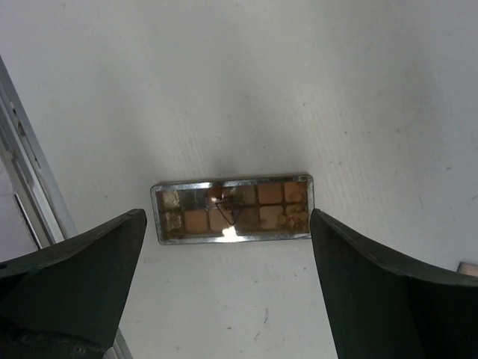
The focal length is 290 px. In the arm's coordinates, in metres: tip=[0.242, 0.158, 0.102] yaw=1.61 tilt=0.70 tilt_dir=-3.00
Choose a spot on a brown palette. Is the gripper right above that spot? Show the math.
Brown palette: at (261, 198)
Spot straight below the gripper: (240, 185)
Gap right in the picture ≈ 0.018 m
Gap up in the picture ≈ -0.011 m
Picture right, in the arm's axes = (cos(yaw), sin(yaw)) = (cos(1.61), sin(1.61)) = (-0.039, 0.999)
Picture up, in the arm's axes = (-sin(yaw), cos(yaw)) = (-0.999, -0.039)
Move = gap right * picture right + gap up * picture up = 0.018 * (-0.039, 0.999) + (-0.011) * (-0.999, -0.039) = (0.010, 0.018) m
Goal = tip + move = (0.242, 0.158) + (0.010, 0.018) = (0.252, 0.176) m
Length of the move = sqrt(0.010^2 + 0.018^2) = 0.021 m
Lined up (within 0.02 m)? 0.021 >= 0.02, so no
